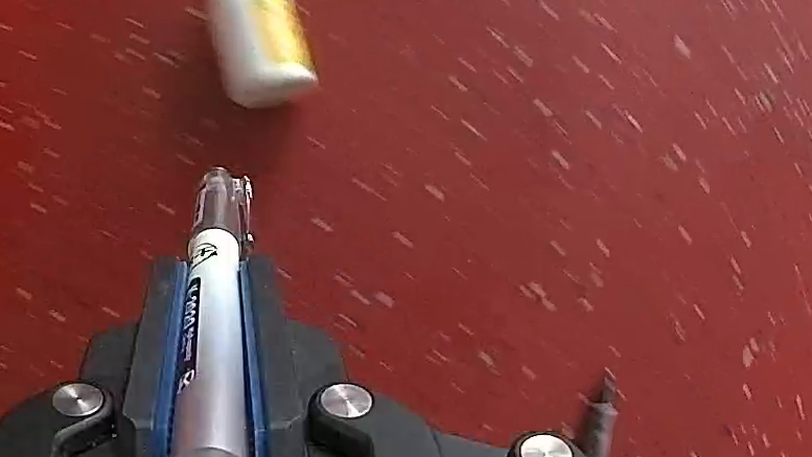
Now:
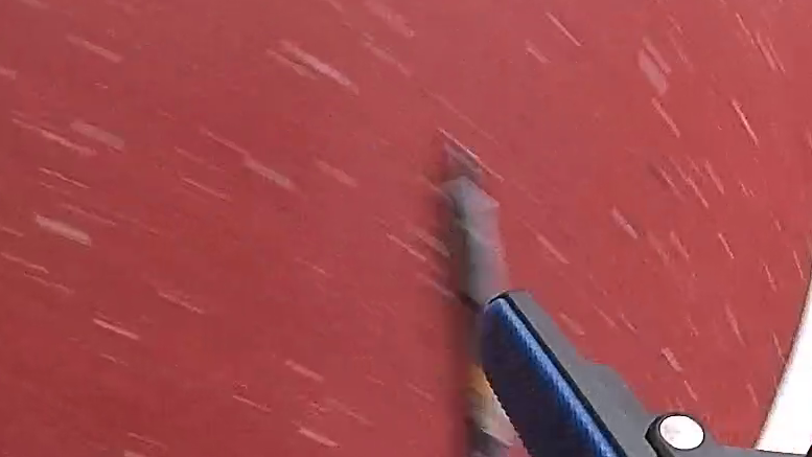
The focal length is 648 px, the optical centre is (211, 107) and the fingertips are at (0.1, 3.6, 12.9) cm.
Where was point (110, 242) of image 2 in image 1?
[363, 373]
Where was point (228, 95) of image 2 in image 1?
[478, 299]
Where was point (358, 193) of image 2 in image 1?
[535, 386]
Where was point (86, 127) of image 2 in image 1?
[379, 292]
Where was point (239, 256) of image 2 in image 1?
[445, 408]
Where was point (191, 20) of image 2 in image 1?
[472, 241]
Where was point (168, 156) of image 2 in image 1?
[426, 329]
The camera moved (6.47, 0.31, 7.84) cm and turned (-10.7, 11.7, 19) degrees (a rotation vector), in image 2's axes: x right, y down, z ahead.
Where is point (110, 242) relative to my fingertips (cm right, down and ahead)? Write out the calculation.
In image 1: (363, 373)
Lens distortion: too large to triangulate
Depth by eye ≈ 19.6 cm
Right of the camera = (x - centre x) × depth / focal length = (110 - 211) × 19.6 / 648 = -3.1 cm
Down from the camera = (y - centre y) × depth / focal length = (242 - 107) × 19.6 / 648 = 4.1 cm
Offset = (right, down, depth) - fingertips = (-3.1, 4.1, 19.6) - (0.1, 3.6, 12.9) = (-3.2, 0.5, 6.7) cm
Is that point where the fingertips would close? no
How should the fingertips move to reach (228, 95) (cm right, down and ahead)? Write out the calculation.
In image 1: (478, 299)
Lens distortion: too large to triangulate
Depth by eye ≈ 19.1 cm
Right of the camera = (x - centre x) × depth / focal length = (228 - 211) × 19.1 / 648 = 0.5 cm
Down from the camera = (y - centre y) × depth / focal length = (95 - 107) × 19.1 / 648 = -0.4 cm
Offset = (right, down, depth) - fingertips = (0.5, -0.4, 19.1) - (0.1, 3.6, 12.9) = (0.4, -4.0, 6.2) cm
Is that point where the fingertips would close? no
